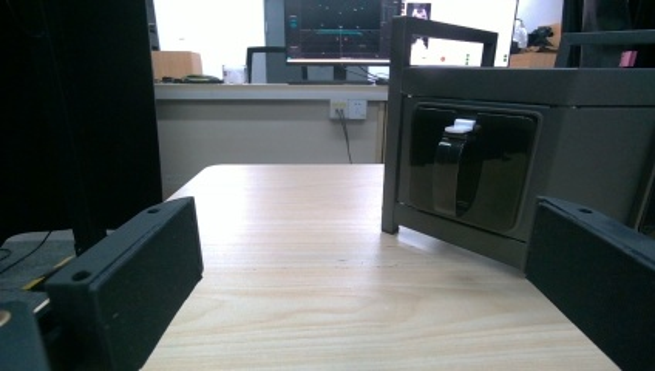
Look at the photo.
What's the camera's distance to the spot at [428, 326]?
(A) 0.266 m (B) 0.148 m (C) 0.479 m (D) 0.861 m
(B) 0.148 m
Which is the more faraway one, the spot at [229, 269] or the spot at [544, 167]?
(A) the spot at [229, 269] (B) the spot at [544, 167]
(A) the spot at [229, 269]
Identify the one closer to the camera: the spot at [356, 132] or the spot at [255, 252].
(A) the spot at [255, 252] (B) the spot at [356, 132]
(A) the spot at [255, 252]
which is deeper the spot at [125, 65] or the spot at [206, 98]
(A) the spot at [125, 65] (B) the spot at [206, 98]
(B) the spot at [206, 98]
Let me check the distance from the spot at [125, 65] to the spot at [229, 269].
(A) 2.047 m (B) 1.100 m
(B) 1.100 m
